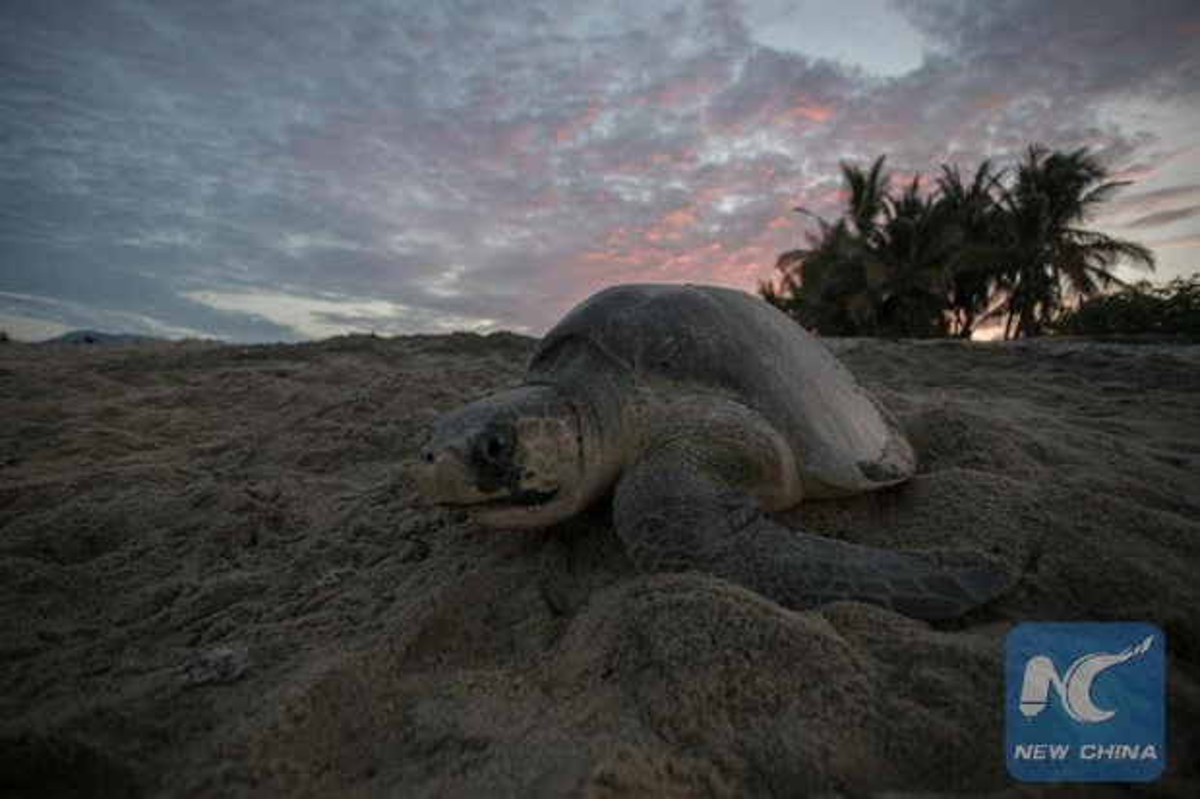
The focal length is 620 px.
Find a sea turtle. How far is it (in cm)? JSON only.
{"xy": [693, 447], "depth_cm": 71.0}
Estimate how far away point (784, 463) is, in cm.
71.8
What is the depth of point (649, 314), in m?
0.802
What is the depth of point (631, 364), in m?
0.770
